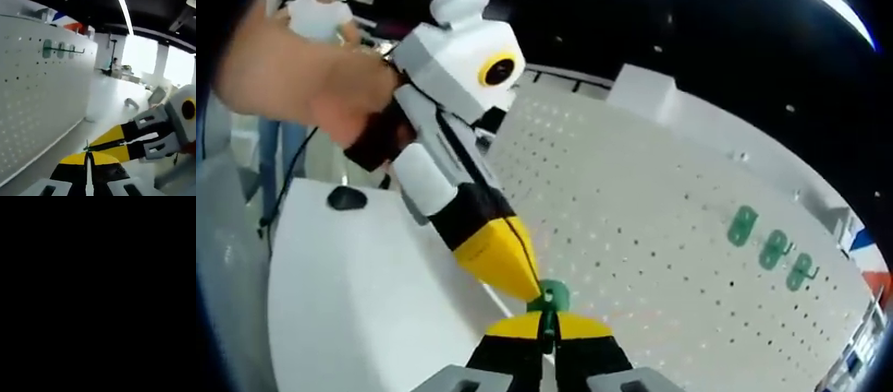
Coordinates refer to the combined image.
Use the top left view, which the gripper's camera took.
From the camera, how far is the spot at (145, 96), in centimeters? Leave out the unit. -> 122
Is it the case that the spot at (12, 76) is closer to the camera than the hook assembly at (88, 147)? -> nope
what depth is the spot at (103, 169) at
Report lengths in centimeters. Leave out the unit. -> 7
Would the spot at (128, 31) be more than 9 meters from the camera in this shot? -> nope
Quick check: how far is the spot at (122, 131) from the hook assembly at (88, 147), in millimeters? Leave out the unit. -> 48
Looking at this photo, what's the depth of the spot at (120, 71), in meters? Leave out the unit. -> 3.41
